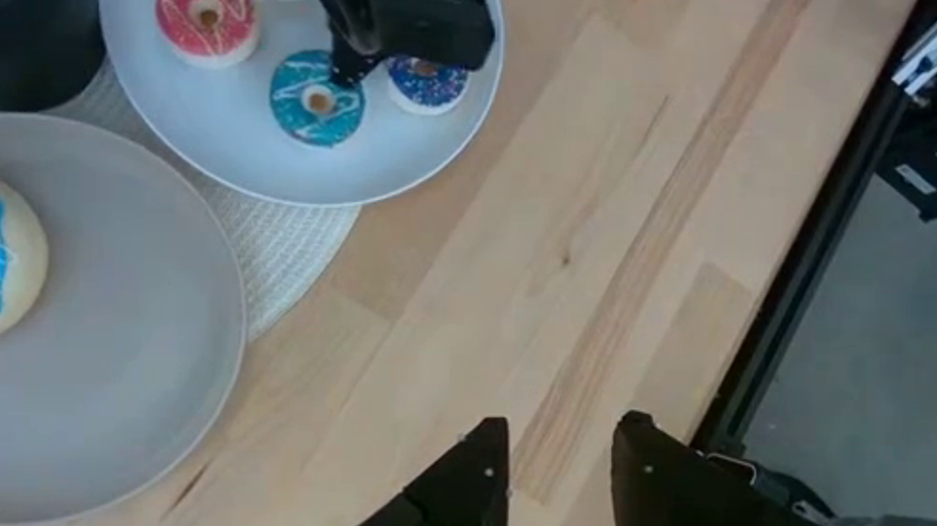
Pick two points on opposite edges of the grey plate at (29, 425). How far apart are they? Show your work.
Actual size: about 18.4 cm
Opposite edges: (58, 119), (58, 517)
Size in pixels = 517 - 119 = 398 px
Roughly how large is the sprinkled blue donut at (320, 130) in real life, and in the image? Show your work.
Actual size: about 4.7 cm
Opposite edges: (282, 65), (347, 138)
Size in pixels = sqrt((347 - 282)^2 + (138 - 65)^2) = 98 px
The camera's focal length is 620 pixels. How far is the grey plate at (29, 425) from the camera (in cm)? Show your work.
Depth = focal length * actual size / size in pixels = 620 * 18.4 / 398 = 28.7 cm
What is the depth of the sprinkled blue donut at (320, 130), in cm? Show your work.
Depth = focal length * actual size / size in pixels = 620 * 4.7 / 98 = 29.7 cm
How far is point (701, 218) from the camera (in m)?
0.386
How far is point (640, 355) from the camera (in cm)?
37.1
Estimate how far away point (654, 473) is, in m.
0.082
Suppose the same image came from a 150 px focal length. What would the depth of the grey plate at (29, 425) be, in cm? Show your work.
Depth = focal length * actual size / size in pixels = 150 * 18.4 / 398 = 6.9 cm
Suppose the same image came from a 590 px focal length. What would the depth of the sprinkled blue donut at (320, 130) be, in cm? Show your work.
Depth = focal length * actual size / size in pixels = 590 * 4.7 / 98 = 28.3 cm
